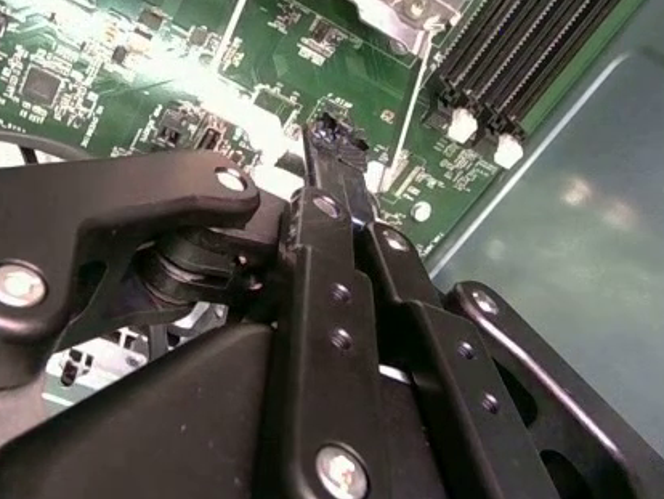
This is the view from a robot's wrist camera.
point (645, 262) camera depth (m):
0.179
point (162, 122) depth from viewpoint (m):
0.218
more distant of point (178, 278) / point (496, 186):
point (496, 186)
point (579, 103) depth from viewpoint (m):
0.227
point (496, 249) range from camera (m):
0.237
